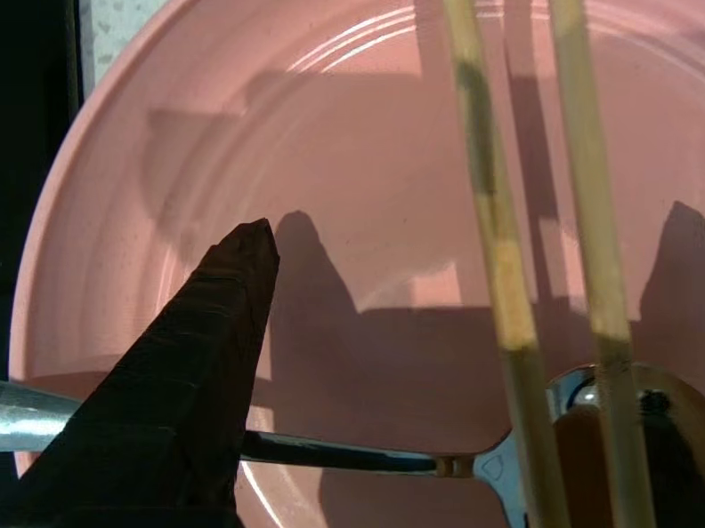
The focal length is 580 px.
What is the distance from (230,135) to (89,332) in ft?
0.20

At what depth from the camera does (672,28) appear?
5.87 inches

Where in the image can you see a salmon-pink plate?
(366, 200)

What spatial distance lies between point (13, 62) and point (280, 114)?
2.95 inches

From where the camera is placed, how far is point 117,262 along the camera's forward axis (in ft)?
0.52

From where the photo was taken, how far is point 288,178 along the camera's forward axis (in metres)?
0.17

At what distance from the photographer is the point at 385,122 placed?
0.534 feet

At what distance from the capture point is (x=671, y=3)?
5.78 inches

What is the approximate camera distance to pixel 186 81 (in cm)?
15.4

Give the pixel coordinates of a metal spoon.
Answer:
(694,468)

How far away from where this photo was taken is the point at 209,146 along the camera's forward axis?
0.16 metres

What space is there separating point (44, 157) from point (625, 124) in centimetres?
16.2

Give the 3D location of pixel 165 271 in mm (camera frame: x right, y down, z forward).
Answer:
(-49, 2, 163)

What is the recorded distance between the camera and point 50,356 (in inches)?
5.76

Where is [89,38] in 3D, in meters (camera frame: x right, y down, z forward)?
(-0.077, -0.067, 0.182)
